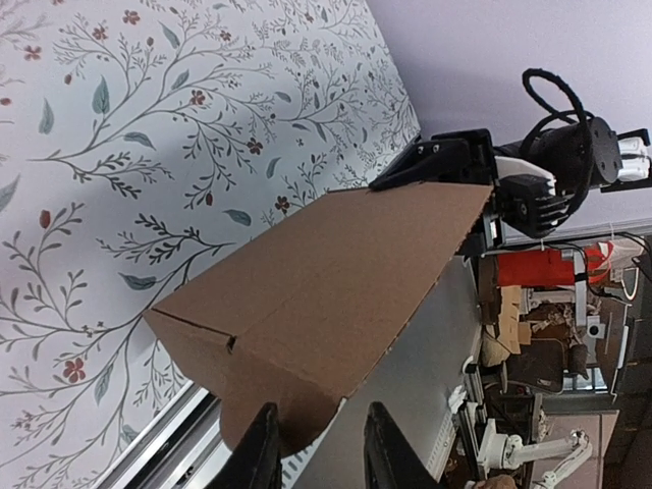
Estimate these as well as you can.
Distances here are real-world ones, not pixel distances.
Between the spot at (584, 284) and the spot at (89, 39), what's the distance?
About 970 millimeters
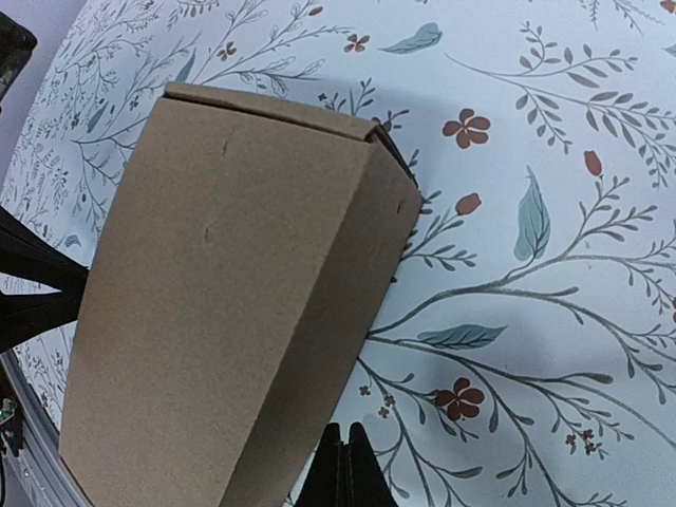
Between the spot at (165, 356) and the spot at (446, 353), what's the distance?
About 89 millimeters
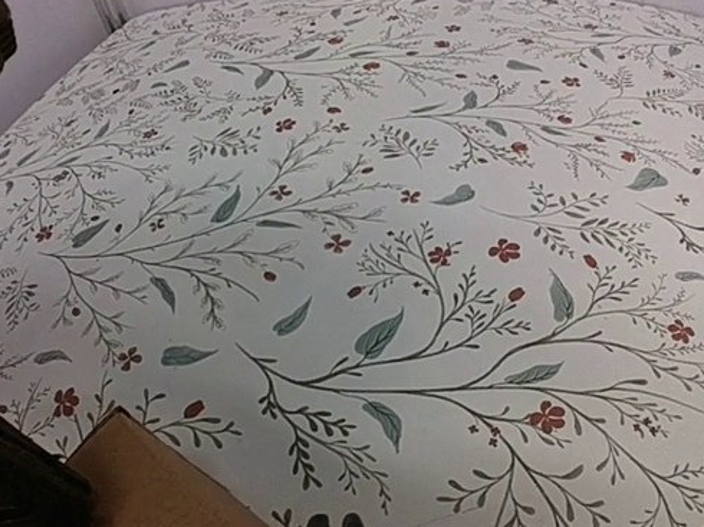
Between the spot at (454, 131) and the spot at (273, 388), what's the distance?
About 214 millimeters
